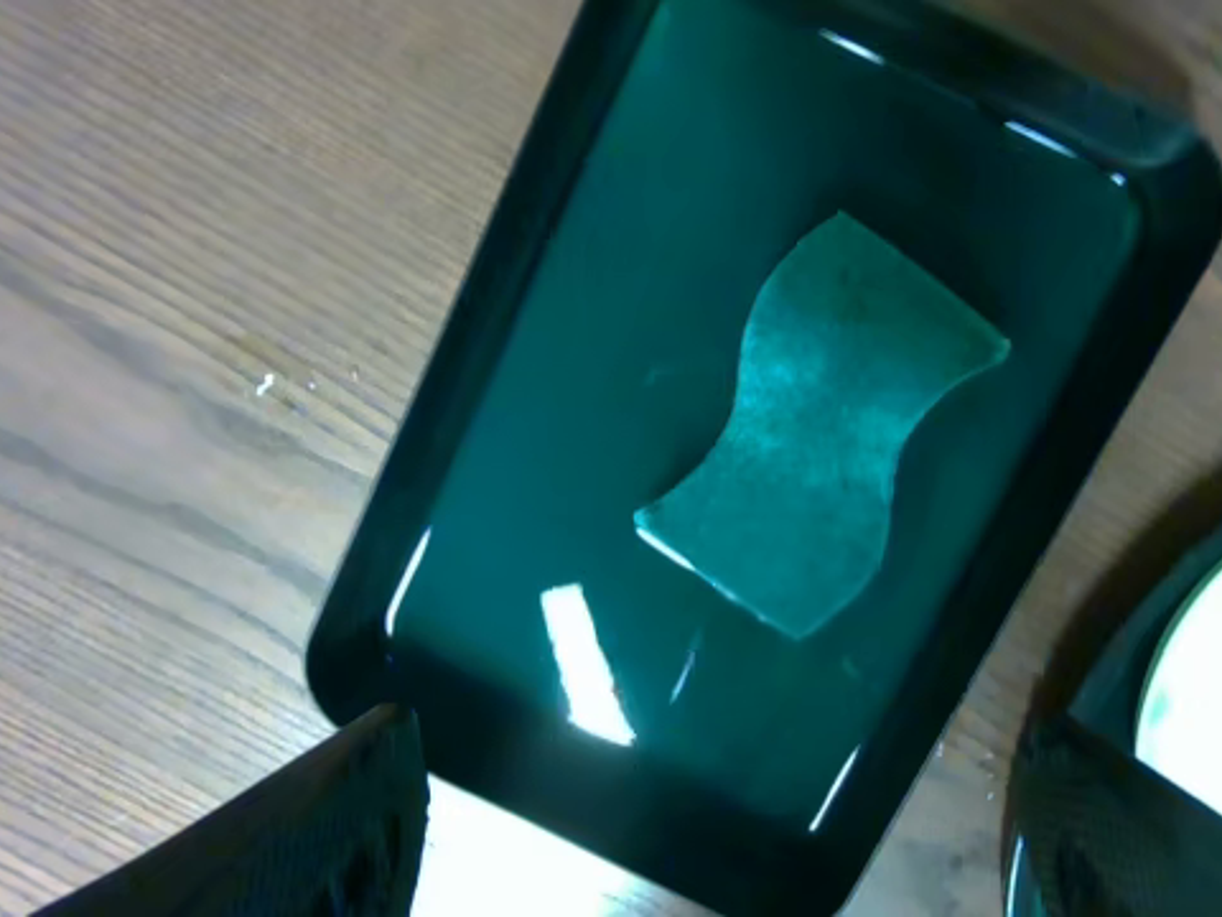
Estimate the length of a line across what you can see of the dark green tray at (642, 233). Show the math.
True span ≈ 18.9 cm
Opposite edges: (463, 285), (1038, 559)
Apparent span = √((1038 − 463)² + (559 − 285)²) = 637 px
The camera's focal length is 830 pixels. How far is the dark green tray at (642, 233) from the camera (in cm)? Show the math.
Depth = focal length × true span / apparent span = 830 × 18.9 / 637 = 24.6 cm
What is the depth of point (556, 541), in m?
0.287
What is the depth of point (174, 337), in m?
0.286
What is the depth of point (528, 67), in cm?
27.0
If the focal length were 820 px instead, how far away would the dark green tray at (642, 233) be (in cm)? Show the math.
Depth = focal length × true span / apparent span = 820 × 18.9 / 637 = 24.3 cm
